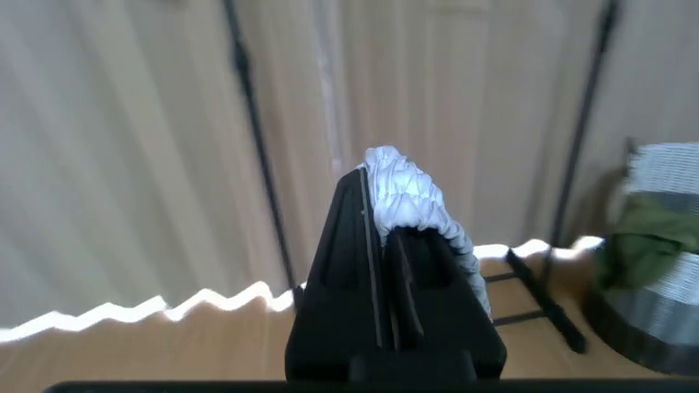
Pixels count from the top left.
[request] the camera and the point at (664, 83) less than 160 centimeters apart? (yes/no)
[reply] Yes
[request] What's the camera's distance to the point at (157, 23) in cm?
[reply] 77.3 centimeters
[request] Looking at this photo, what's the depth of the point at (305, 226) in cm?
[reply] 114.6 centimeters
[request] Camera distance of the point at (567, 326) in cm?
[reply] 100.9 centimeters
[request] Is the point at (639, 131) further away from the camera than the point at (658, 25)? (yes/no)
[reply] Yes
[request] What's the straight distance from the point at (567, 326) over to the point at (664, 83) in cm?
[reply] 72.2 centimeters
[request] Please tell me the depth of the point at (200, 161) as seen from the camera. (in cm)
[reply] 96.0 centimeters
